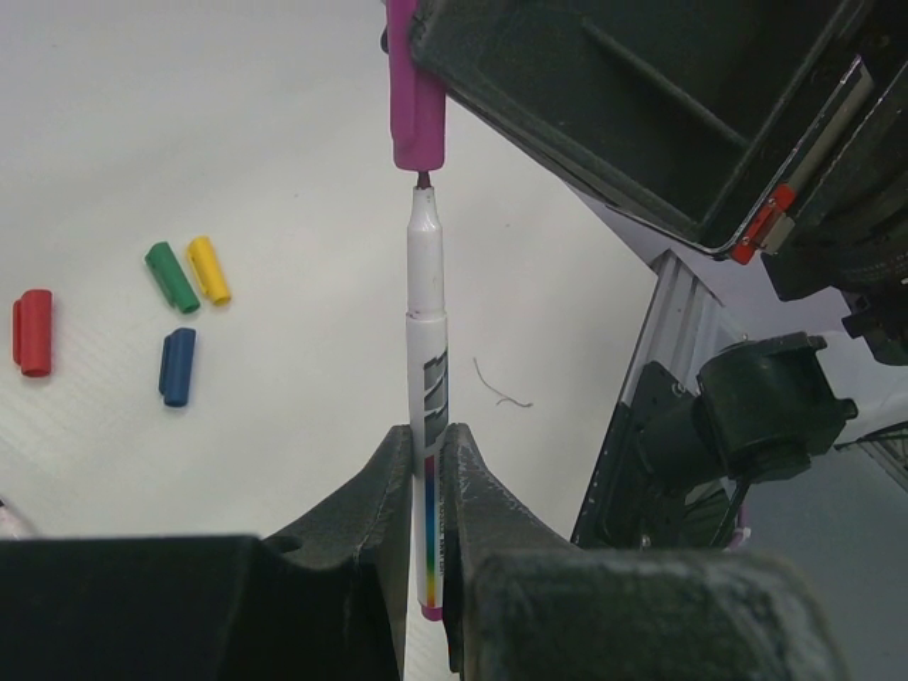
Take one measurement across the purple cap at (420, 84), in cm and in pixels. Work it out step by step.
Physical span ~ 1.0 cm
Edge pixels: (390, 86), (441, 84)
Span in pixels = sqrt((441 - 390)**2 + (86 - 84)**2) = 51 px
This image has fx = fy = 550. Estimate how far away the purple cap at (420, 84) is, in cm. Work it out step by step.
Depth = focal length * physical span / span in pixels = 550 * 1.0 / 51 = 10.8 cm
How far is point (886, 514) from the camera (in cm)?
67.7
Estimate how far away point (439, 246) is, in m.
0.124
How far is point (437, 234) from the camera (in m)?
0.123
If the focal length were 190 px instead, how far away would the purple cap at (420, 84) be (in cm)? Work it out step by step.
Depth = focal length * physical span / span in pixels = 190 * 1.0 / 51 = 3.7 cm
